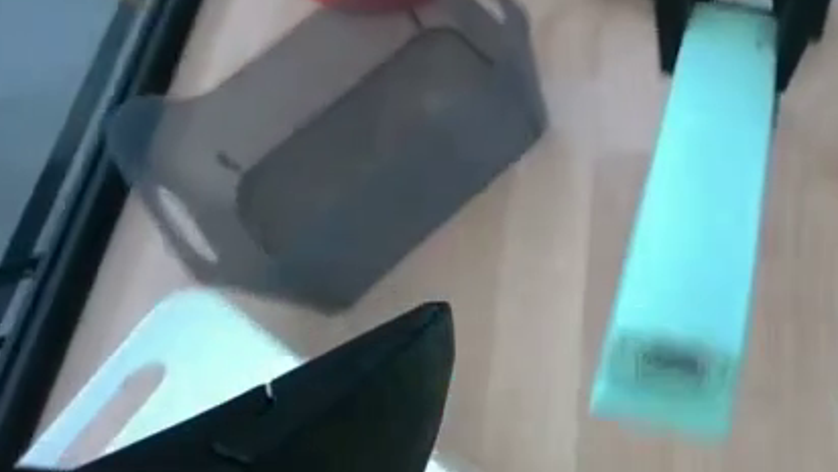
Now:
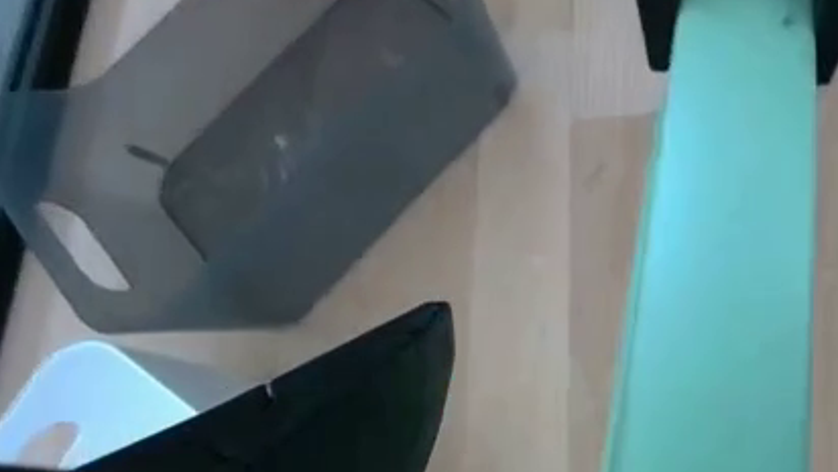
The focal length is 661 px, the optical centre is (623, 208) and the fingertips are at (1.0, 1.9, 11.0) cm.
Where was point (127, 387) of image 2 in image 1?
[216, 332]
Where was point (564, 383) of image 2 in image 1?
[575, 382]
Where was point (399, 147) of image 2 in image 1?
[441, 171]
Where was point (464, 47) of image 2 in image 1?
[505, 89]
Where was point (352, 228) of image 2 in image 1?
[402, 231]
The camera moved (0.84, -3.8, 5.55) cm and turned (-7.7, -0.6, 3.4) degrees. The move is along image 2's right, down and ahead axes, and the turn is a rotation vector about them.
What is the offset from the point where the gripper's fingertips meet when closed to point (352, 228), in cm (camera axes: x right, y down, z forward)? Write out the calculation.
Same point in image 1: (402, 231)
Lens distortion: small
With the camera's turn undone = (402, 231) rotated by (7.7, 0.6, -3.4) degrees = (408, 155)
Parallax in y = 155 − 228 = -73 px
Pixels from centre = 155 − 208 = -53 px
Depth = (focal length × move down − pixels from centre × move ahead) / parallax = (661 × (-3.8) − (-53) × 5.55) / (-73) = (-2511.8 − (-294.15)) / (-73) = -2217.65 / (-73) = 30.4 cm
Right of the camera = (x − centre x) × depth / focal length = (352 − 623) × 30.4 / 661 = -12.5 cm
Down from the camera = (y − centre y) × depth / focal length = (228 − 208) × 30.4 / 661 = 0.9 cm
From the fingertips = (right, down, depth) − fingertips = (-12.5, 0.9, 30.4) − (1.0, 1.9, 11.0) = (-13.5, -1.0, 19.4) cm
Between the fingers? no
